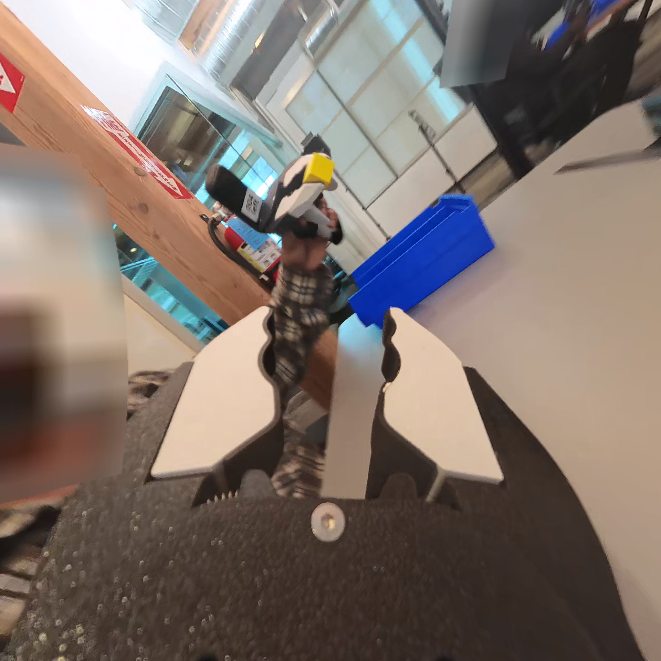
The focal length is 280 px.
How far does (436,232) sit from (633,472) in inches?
16.17

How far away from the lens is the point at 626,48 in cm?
165.0

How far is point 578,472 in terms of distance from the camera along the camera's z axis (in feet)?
0.621

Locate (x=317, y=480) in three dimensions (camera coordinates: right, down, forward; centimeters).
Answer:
(-1.9, 21.8, 40.3)

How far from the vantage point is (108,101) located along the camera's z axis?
5.780ft

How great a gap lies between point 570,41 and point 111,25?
2.772 meters

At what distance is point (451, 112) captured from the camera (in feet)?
14.055

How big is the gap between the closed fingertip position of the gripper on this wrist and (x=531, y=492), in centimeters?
10.5

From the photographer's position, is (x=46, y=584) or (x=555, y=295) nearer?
(x=46, y=584)

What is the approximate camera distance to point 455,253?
0.507 metres

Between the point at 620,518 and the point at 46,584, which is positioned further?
the point at 620,518

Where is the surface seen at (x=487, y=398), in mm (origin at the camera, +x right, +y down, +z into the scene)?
(45, 19, 80)

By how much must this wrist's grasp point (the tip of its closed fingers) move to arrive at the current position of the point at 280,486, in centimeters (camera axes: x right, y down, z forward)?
(-6.7, 21.9, 22.8)

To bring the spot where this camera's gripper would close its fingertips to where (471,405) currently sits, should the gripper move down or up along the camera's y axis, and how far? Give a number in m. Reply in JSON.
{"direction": "down", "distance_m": 0.030}

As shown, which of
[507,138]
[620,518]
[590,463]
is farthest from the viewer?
[507,138]

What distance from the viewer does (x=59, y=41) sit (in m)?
1.626

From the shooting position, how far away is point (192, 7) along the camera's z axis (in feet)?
6.686

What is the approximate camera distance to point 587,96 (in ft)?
5.852

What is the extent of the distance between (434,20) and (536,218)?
3.285 feet

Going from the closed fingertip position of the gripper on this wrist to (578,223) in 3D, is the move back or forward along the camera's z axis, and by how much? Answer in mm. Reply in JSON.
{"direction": "forward", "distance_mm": 238}

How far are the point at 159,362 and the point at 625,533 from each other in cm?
245.5

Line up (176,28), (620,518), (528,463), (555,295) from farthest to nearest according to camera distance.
(176,28) > (555,295) > (620,518) > (528,463)

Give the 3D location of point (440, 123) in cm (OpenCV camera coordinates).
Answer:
(172.0, -324.8, 434.9)

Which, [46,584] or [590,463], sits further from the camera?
[590,463]

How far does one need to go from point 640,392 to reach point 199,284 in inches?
36.47

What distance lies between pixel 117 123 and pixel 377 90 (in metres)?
4.794

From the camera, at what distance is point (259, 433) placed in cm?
6.8
